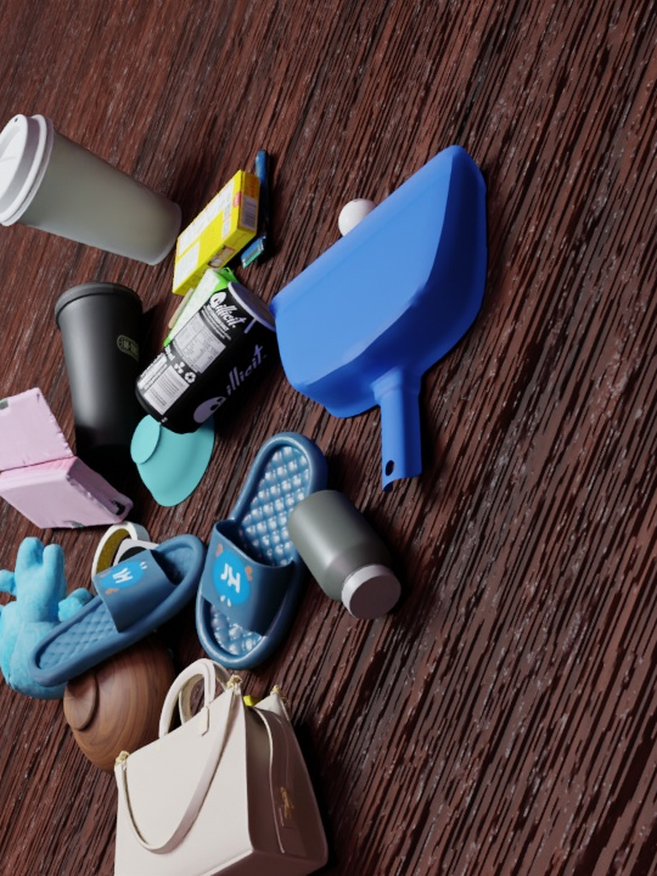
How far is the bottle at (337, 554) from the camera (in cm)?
87.5
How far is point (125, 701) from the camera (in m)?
1.055
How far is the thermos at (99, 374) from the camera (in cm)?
129.8
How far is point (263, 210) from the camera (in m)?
1.172
